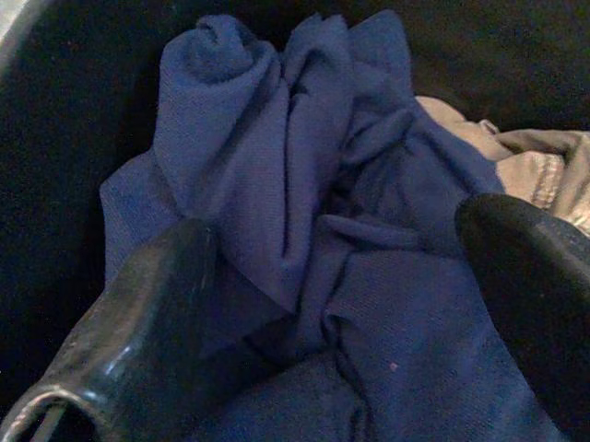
Operator: Assess if the surface at (565,370) is at a larger distance from the camera than the surface at (161,208). True or false?
Robot: False.
Operator: Find the depth of the surface at (296,186). Use m. Digits only.
Robot: 0.105
Operator: What's the camera's distance to the surface at (323,76) in m? Digits only.
Robot: 0.122
Operator: How far into the scene is the surface at (76,168), counting from the camera in m? Digits only.
Robot: 0.093
Operator: Estimate the camera's range to the surface at (569,338). Use m. Digits only.
Robot: 0.068
Operator: What's the range from the camera to the surface at (435,413) in m? Digits only.
Robot: 0.082
